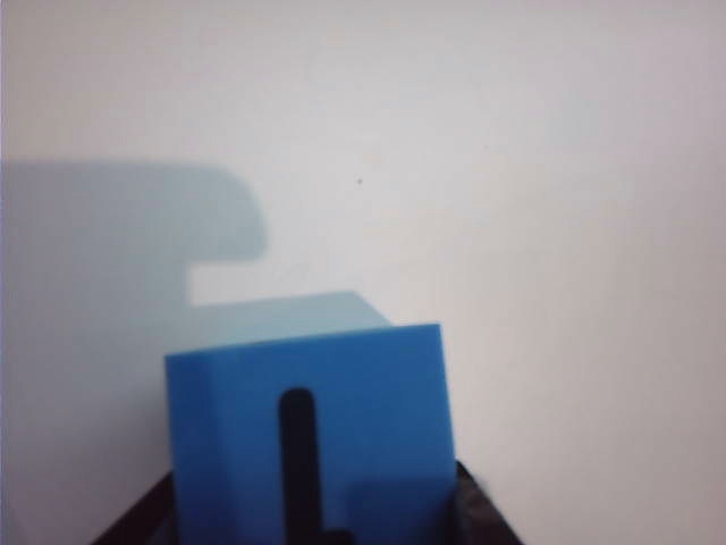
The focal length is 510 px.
blue block position in the image: 307,436
pixel 86,330 ↔ pixel 684,266 distance: 173 millimetres.
